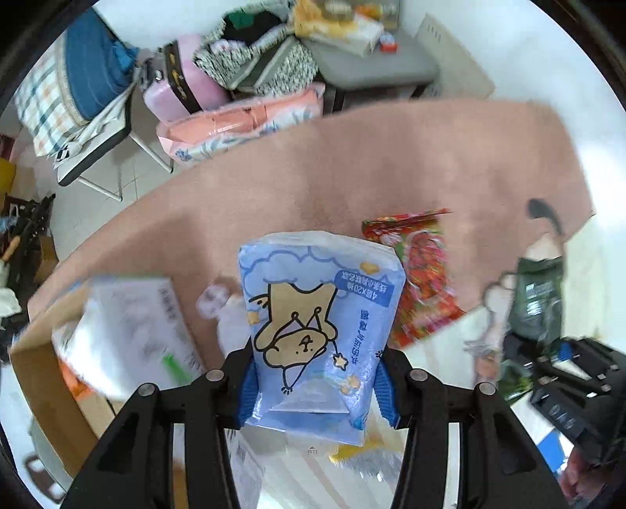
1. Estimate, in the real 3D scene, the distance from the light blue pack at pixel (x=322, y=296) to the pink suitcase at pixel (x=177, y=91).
73.4 centimetres
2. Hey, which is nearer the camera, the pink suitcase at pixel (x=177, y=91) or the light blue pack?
the light blue pack
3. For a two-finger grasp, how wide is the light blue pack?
5.4 centimetres
